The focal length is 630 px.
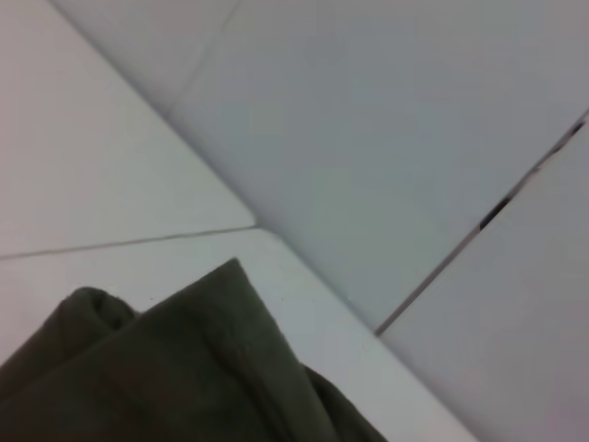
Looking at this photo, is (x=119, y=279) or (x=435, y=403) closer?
(x=119, y=279)

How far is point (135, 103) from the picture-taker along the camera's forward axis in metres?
0.78

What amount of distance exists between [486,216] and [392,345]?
170 millimetres

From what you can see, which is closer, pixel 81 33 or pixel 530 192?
pixel 530 192

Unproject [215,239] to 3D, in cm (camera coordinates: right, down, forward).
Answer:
(-7.9, 1.9, 62.8)

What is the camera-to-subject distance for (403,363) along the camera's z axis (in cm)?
67.7

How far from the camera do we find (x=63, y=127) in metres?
0.61

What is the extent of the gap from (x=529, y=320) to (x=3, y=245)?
1.563ft

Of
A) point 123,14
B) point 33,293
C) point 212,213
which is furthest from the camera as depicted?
point 123,14

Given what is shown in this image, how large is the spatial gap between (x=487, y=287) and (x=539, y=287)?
4.7cm

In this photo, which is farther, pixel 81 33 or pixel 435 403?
pixel 81 33

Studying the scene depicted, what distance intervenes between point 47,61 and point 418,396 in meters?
0.54

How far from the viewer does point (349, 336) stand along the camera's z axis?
64.3 cm

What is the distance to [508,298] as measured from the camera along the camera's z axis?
24.74 inches

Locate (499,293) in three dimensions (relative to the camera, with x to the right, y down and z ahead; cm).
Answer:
(20.3, 7.1, 63.1)

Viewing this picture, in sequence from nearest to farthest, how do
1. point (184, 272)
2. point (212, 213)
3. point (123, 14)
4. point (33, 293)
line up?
1. point (33, 293)
2. point (184, 272)
3. point (212, 213)
4. point (123, 14)

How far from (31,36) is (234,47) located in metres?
0.24

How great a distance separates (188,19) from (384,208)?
338mm

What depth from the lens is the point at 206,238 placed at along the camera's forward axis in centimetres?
61.7

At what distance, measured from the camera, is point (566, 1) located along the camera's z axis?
583mm

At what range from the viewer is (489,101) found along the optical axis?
2.032ft

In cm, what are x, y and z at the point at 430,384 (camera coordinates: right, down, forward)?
(14.3, 17.2, 66.7)

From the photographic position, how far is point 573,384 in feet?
2.00
